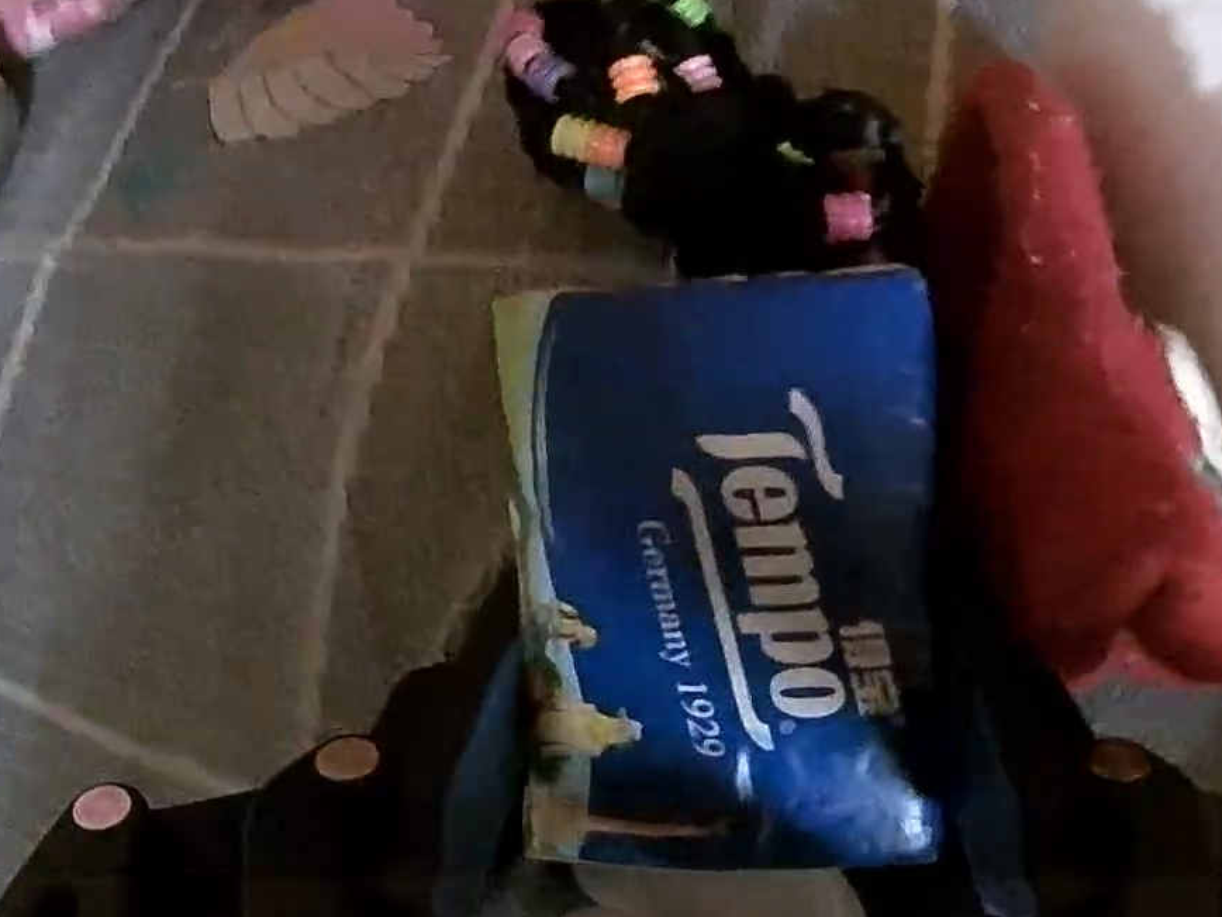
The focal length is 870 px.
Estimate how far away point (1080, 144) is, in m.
0.102
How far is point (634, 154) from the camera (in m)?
0.133
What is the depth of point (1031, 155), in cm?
10.2
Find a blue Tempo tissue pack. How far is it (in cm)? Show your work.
Position in the image: (720, 448)
Endpoints: (521, 589), (925, 564)
Size in the image = √((925 − 521)² + (589 − 564)²) = 405 px
Physical size ≈ 4.6 cm
Depth = focal length × physical size ÷ size in the image = 870 × 4.6 ÷ 405 = 9.9 cm
